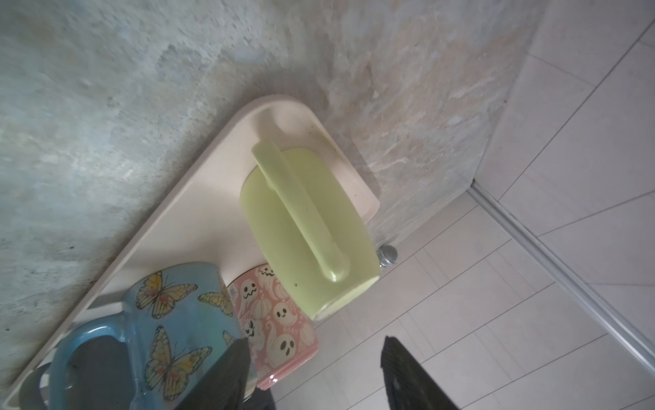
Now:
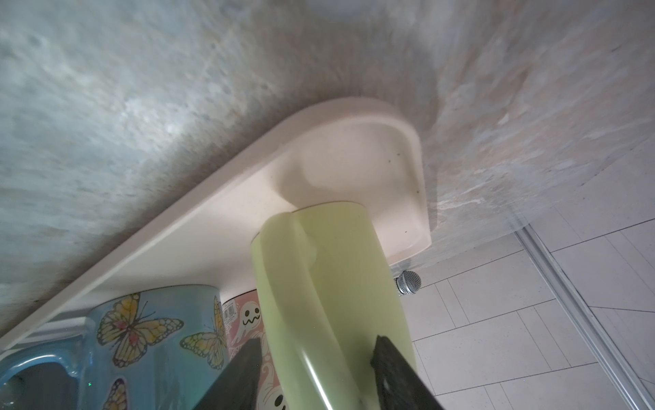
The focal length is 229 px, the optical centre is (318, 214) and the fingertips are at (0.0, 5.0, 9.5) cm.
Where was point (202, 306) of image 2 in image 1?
[208, 276]
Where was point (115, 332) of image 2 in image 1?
[149, 298]
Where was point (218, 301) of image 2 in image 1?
[220, 276]
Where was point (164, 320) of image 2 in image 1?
[183, 285]
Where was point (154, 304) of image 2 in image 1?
[173, 276]
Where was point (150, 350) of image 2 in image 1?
[177, 304]
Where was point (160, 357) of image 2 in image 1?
[185, 308]
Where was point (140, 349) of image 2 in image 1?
[170, 305]
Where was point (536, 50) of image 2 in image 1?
[365, 54]
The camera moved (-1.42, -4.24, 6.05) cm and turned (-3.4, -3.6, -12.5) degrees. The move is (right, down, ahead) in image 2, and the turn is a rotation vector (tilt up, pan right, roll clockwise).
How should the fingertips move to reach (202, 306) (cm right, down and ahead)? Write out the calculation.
Match in image 1: (208, 276)
Lens distortion: small
Without the rotation = (208, 276) rotated by (3.4, 3.6, 12.5) degrees = (217, 238)
Shift in y = 238 - 306 = -68 px
Pixels from centre = 238 - 214 = 24 px
Depth = (focal length * move down - pixels from centre * move ahead) / shift = (229 * (-4.24) - 24 * 6.05) / (-68) = (-970.96 - 145.2) / (-68) = -1116.16 / (-68) = 16.4 cm
Right of the camera ≈ -8.3 cm
Down from the camera ≈ 6.1 cm
From the fingertips = (right, down, depth) - fingertips = (-8.3, 6.1, 16.4) - (0.0, 5.0, 9.5) = (-8.3, 1.1, 6.9) cm
Is that point where the fingertips would close? no
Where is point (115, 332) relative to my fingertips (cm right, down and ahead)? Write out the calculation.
Match in image 1: (149, 298)
Lens distortion: small
Without the rotation = (149, 298) rotated by (3.4, 3.6, 12.5) degrees = (161, 245)
Shift in y = 245 - 332 = -87 px
Pixels from centre = 245 - 214 = 31 px
Depth = (focal length * move down - pixels from centre * move ahead) / shift = (229 * (-4.24) - 31 * 6.05) / (-87) = (-970.96 - 187.55) / (-87) = -1158.51 / (-87) = 13.3 cm
Right of the camera ≈ -11.8 cm
Down from the camera ≈ 6.4 cm
From the fingertips = (right, down, depth) - fingertips = (-11.8, 6.4, 13.3) - (0.0, 5.0, 9.5) = (-11.8, 1.4, 3.8) cm
Is that point where the fingertips would close? no
